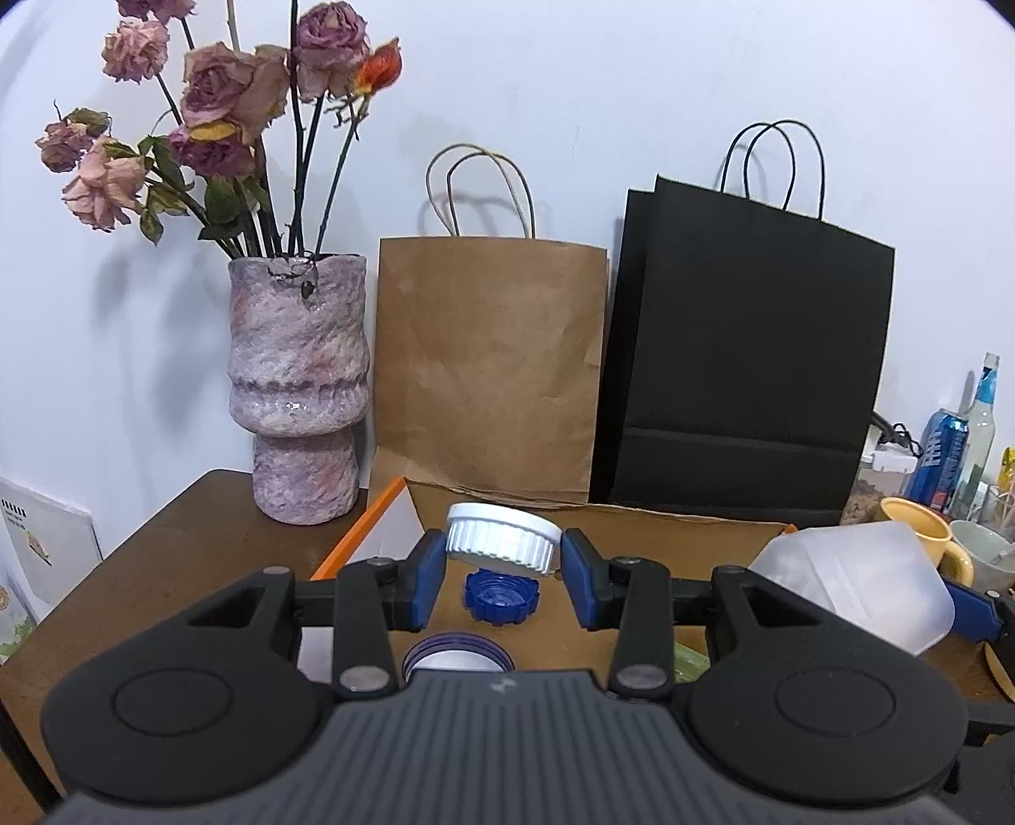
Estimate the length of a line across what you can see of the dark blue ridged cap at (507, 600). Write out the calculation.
Actual size: about 5.2 cm
Endpoints: (464, 592), (536, 606)
Size in pixels = sqrt((536 - 464)^2 + (606 - 592)^2) = 73 px
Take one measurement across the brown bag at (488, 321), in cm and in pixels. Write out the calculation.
Actual size: about 20.7 cm
Endpoints: (376, 318), (602, 325)
Size in pixels = sqrt((602 - 376)^2 + (325 - 318)^2) = 226 px
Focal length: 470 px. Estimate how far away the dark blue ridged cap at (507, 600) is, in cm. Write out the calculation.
Distance from the camera = focal length * actual size / size in pixels = 470 * 5.2 / 73 = 33.5 cm
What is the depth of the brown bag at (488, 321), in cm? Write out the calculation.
Distance from the camera = focal length * actual size / size in pixels = 470 * 20.7 / 226 = 43.0 cm
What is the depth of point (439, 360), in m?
0.414
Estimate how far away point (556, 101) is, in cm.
38.6
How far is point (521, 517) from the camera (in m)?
0.150
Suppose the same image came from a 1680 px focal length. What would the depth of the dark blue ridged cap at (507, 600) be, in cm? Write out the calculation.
Distance from the camera = focal length * actual size / size in pixels = 1680 * 5.2 / 73 = 119.7 cm
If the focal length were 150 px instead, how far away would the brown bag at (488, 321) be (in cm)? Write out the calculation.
Distance from the camera = focal length * actual size / size in pixels = 150 * 20.7 / 226 = 13.7 cm
